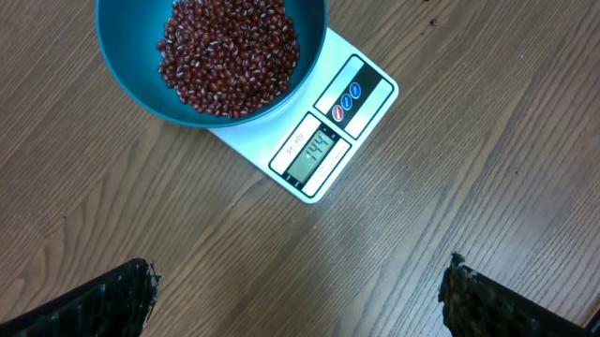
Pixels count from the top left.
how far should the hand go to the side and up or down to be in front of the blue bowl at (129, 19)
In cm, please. left by 13.9 cm and up by 7.4 cm
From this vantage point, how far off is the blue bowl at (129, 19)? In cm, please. around 24.5 cm
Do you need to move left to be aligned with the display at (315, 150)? nope
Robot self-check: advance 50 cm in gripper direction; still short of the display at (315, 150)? nope
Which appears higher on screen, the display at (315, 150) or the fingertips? the display at (315, 150)
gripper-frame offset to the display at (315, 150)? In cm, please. right by 1.4 cm, down by 4.3 cm and forward by 20.7 cm
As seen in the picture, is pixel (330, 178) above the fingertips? yep
